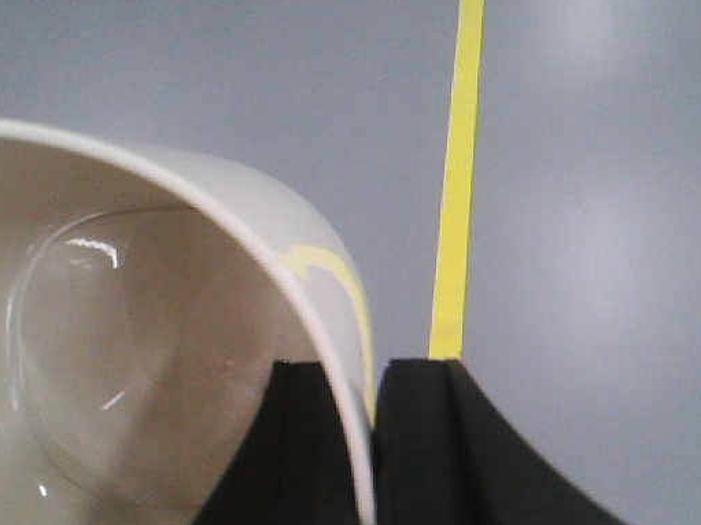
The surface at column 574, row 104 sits 1386 mm from the camera.
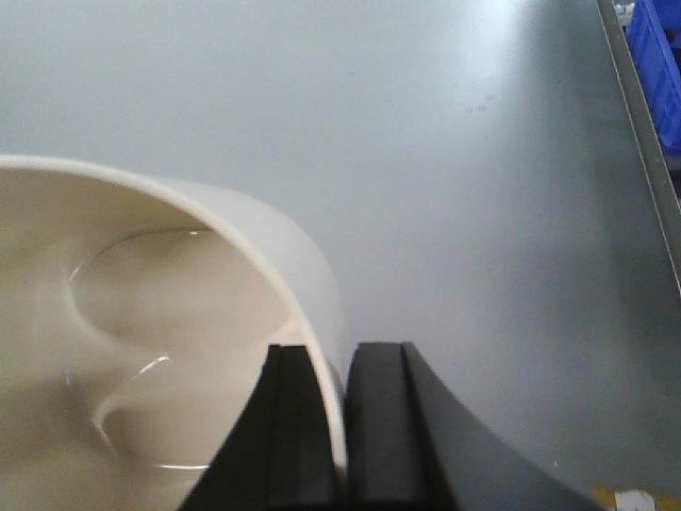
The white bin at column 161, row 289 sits 168 mm from the camera.
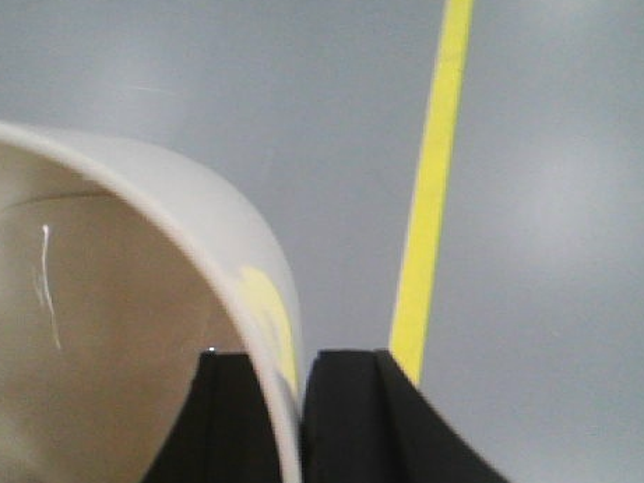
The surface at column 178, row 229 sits 99 mm from the camera.
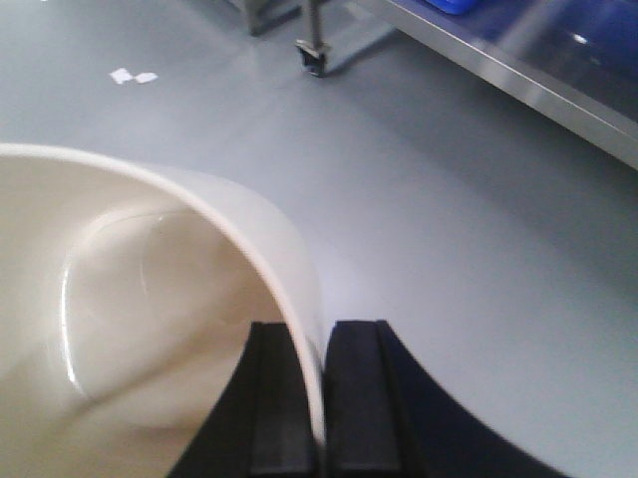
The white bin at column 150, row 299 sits 201 mm from the camera.
